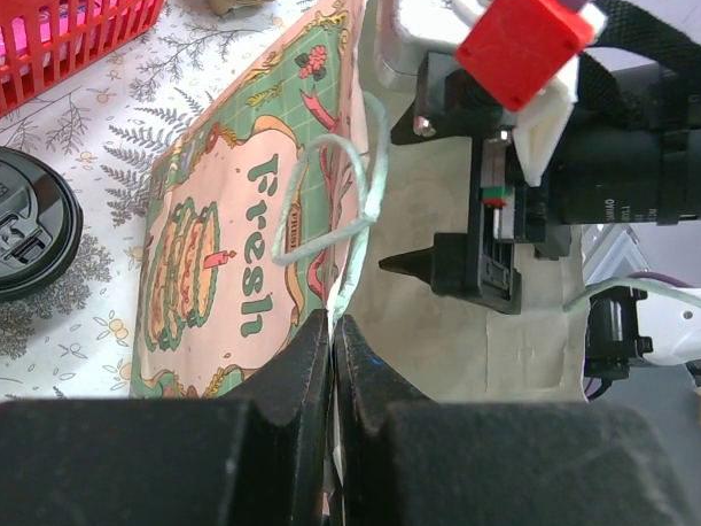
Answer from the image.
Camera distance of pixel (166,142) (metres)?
0.396 metres
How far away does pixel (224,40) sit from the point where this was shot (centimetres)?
44.7 centimetres
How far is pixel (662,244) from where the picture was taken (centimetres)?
67.2 centimetres
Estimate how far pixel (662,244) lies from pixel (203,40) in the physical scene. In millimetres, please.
677 millimetres
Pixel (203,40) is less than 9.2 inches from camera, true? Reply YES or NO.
NO
